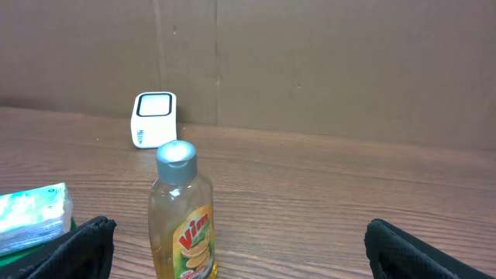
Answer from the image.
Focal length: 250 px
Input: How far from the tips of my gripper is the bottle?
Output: 11.6 centimeters
